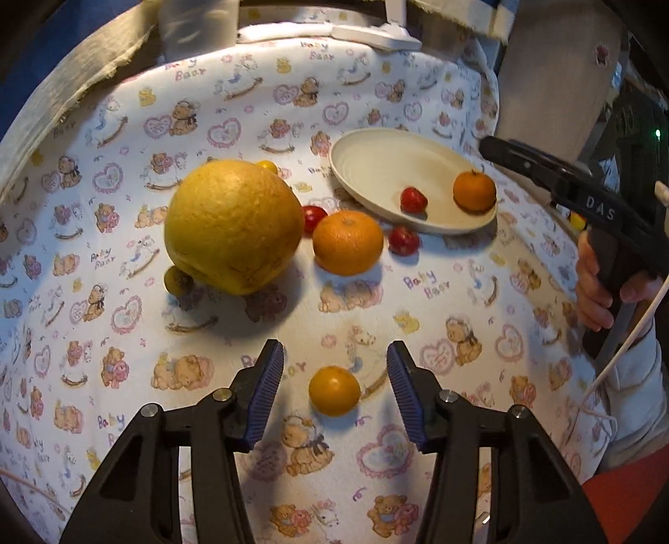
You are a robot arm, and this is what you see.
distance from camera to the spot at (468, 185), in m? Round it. Its depth is about 0.23 m.
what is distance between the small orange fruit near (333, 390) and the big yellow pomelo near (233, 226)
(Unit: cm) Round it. approx 10 cm
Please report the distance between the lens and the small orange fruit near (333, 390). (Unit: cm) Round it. 12 cm or so.
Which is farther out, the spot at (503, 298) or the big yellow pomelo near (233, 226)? The spot at (503, 298) lies farther out.
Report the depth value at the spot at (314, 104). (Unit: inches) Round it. The camera is 9 in from the spot at (314, 104).
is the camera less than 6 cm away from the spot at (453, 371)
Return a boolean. false
